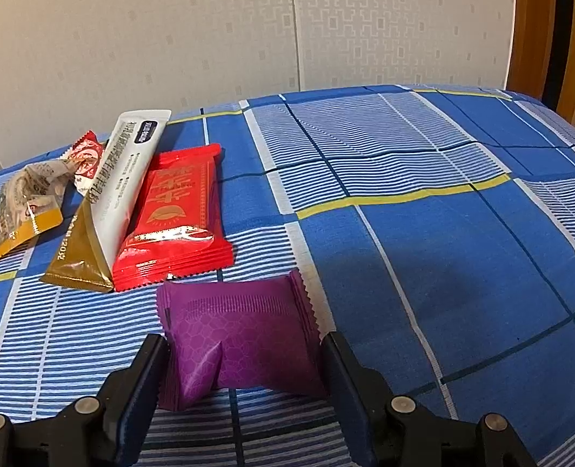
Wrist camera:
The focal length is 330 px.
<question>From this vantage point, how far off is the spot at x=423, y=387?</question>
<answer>4.3 inches</answer>
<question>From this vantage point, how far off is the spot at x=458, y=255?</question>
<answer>6.1 inches</answer>
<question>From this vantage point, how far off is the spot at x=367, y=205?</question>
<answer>7.3 inches</answer>
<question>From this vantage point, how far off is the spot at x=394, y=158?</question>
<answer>8.7 inches</answer>
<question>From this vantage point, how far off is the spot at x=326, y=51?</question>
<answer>13.3 inches</answer>
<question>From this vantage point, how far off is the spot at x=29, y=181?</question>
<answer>6.9 inches</answer>
